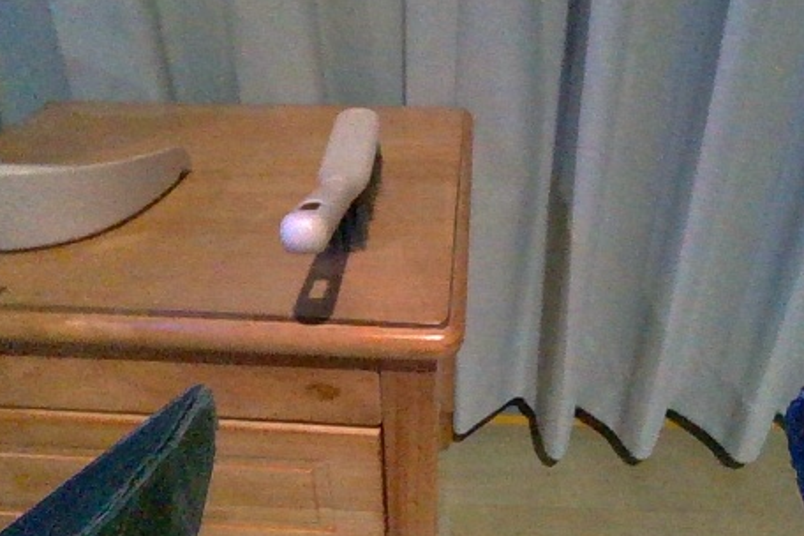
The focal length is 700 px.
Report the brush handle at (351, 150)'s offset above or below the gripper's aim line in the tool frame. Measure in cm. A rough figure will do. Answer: down by 12 centimetres
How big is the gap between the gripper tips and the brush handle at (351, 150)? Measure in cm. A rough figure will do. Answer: approx. 44 centimetres
